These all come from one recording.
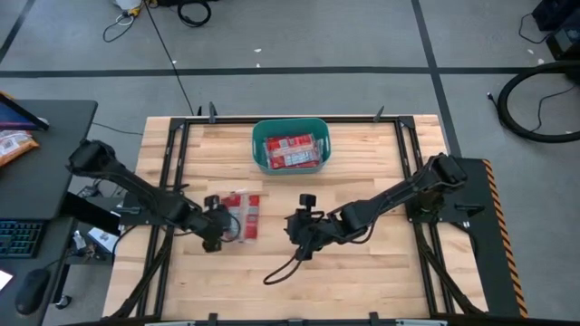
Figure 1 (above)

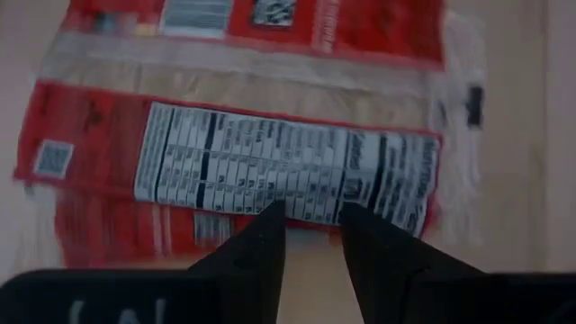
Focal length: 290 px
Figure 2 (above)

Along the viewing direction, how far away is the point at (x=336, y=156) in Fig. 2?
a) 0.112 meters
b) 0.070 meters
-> a) 0.112 meters
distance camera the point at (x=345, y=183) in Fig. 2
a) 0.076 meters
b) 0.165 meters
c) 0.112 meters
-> c) 0.112 meters
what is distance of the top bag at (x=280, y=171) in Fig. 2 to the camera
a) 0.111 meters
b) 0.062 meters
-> a) 0.111 meters
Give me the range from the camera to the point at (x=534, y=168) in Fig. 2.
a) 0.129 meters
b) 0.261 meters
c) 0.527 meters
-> a) 0.129 meters
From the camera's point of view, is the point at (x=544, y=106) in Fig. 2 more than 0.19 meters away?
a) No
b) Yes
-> a) No
